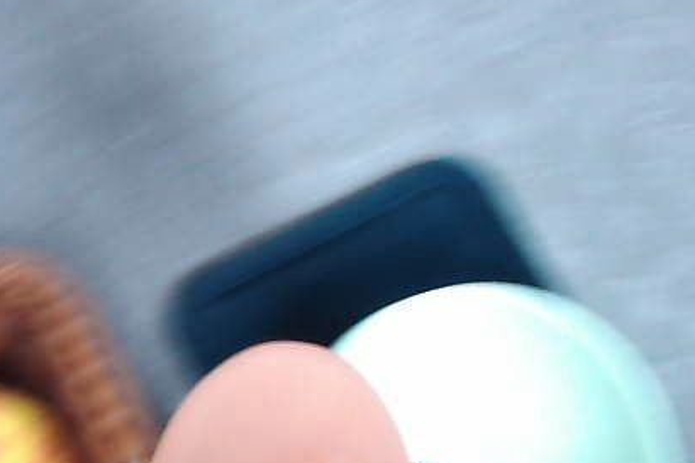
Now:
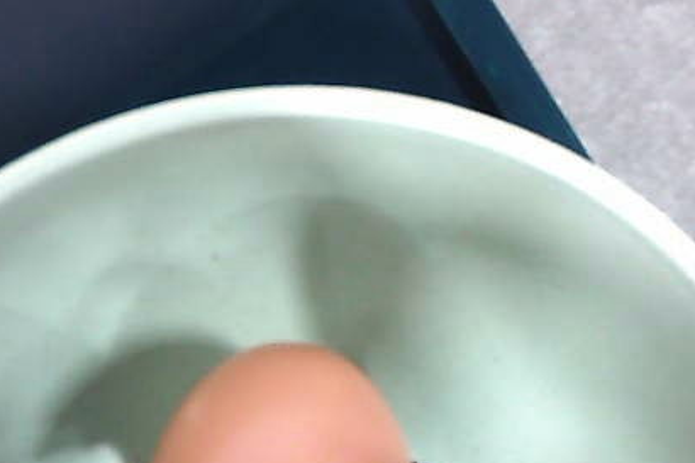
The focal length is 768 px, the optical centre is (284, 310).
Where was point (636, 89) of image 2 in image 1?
[590, 318]
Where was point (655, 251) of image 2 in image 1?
[583, 355]
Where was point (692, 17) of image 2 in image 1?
[612, 293]
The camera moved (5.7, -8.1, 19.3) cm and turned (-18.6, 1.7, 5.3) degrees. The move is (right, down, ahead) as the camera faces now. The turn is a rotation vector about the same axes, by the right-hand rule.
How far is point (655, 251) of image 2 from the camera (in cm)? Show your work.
Match in image 1: (583, 355)
Lens distortion: small
Without the rotation = (583, 355) rotated by (18.6, -1.7, -5.3) degrees = (560, 74)
Shift in y = 74 - 251 = -177 px
Pixels from centre = 74 - 310 = -236 px
Depth = (focal length × move down - pixels from centre × move ahead) / shift = (768 × (-8.1) - (-236) × 19.3) / (-177) = (-6220.8 - (-4554.8)) / (-177) = -1666 / (-177) = 9.4 cm
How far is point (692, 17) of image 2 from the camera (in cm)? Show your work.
Match in image 1: (612, 293)
Lens distortion: small
Without the rotation = (612, 293) rotated by (18.6, -1.7, -5.3) degrees = (592, 3)
Shift in x = 592 - 692 = -100 px
Pixels from centre = 592 - 284 = 308 px
Depth = (focal length × move right - pixels from centre × move ahead) / shift = (768 × 5.7 - 308 × 19.3) / (-100) = (4377.6 - 5944.4) / (-100) = -1566.8 / (-100) = 15.7 cm
